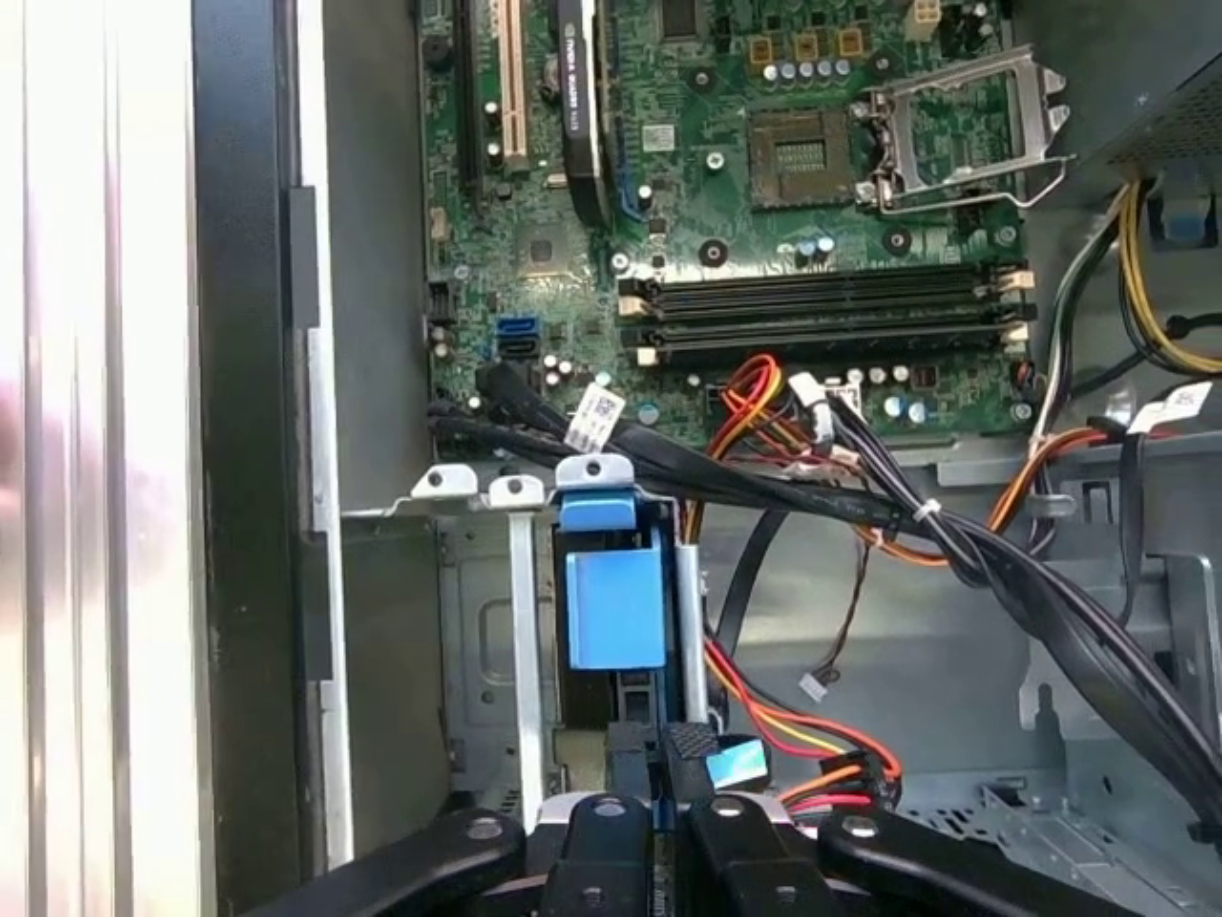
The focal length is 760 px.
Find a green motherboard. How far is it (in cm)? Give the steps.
Pixel: (764, 191)
Edges: (430, 224), (1016, 215)
Span in the image = √((1016 - 430)² + (224 - 215)²) = 586 px
Physical span ≈ 23.9 cm
Distance from the camera = focal length · physical span / span in the image = 760 · 23.9 / 586 = 31.0 cm
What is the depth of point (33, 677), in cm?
34.2
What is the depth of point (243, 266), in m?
0.160
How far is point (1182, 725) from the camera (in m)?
0.190
